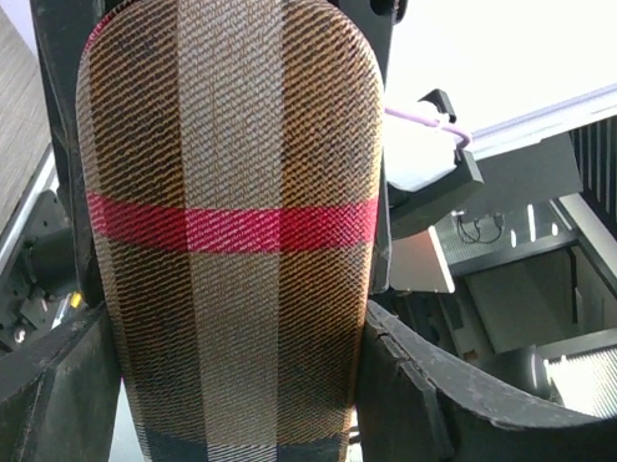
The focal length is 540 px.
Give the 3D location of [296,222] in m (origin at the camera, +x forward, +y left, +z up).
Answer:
(0.107, 0.003, 0.002)

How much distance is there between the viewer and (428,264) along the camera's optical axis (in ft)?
3.785

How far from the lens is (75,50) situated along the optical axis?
134 millimetres

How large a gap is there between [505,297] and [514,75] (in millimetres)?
4882

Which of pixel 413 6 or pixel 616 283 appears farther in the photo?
pixel 616 283

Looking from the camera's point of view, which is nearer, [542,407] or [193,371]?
[542,407]

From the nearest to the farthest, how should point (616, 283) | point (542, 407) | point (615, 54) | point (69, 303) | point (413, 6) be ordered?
point (542, 407) → point (69, 303) → point (413, 6) → point (615, 54) → point (616, 283)

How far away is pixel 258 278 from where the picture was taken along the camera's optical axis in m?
0.111

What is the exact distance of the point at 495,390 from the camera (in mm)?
84

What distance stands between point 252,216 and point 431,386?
4.5 centimetres

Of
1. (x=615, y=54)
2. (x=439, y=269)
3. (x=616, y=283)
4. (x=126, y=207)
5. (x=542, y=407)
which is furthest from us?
(x=616, y=283)

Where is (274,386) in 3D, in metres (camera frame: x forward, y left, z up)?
(0.123, 0.008, -0.036)

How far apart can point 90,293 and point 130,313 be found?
0.020 metres

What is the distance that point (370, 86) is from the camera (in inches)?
4.04

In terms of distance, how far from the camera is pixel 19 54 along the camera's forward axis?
1.987 ft

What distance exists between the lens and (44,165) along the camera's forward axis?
1.905 ft

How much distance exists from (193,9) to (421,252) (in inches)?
42.91

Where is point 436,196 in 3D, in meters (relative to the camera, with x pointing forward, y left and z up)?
(0.469, -0.106, 0.029)

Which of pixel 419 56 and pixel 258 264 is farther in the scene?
pixel 419 56

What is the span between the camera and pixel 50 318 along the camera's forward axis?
50.2 centimetres

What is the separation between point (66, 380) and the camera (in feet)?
0.303

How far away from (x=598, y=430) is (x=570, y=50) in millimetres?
824
